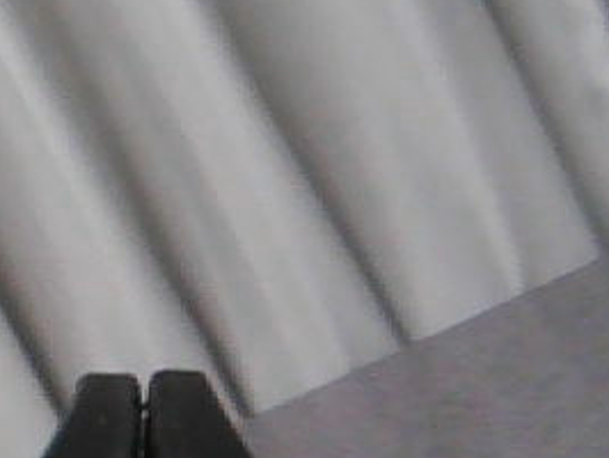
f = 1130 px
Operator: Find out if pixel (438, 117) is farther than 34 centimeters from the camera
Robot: Yes
